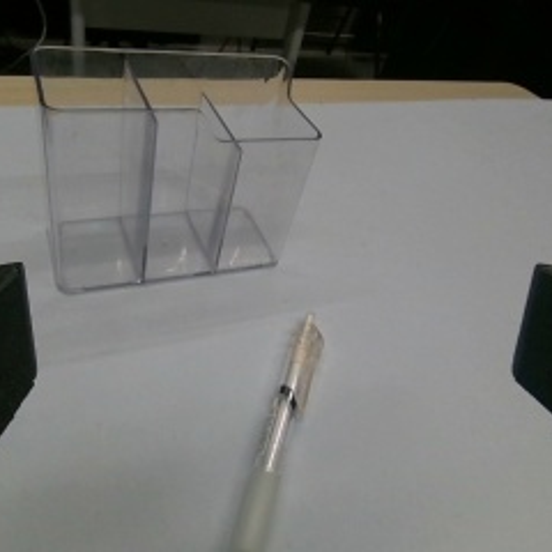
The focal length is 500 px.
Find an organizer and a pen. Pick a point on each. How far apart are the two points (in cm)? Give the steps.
Organizer: pixel (182, 139), depth ≈ 22.6 cm
Pen: pixel (270, 472), depth ≈ 20.9 cm
Difference across the image ≈ 15.0 cm
Depth difference = 22.6 - 20.9 = 1.7 cm
Straight-line distance = sqrt(difference across the image^2 + depth difference^2) = sqrt(15.0^2 + 1.7^2) = 15.1 cm
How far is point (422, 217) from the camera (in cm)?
37.8
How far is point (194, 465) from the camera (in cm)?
20.5
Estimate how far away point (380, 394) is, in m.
0.251
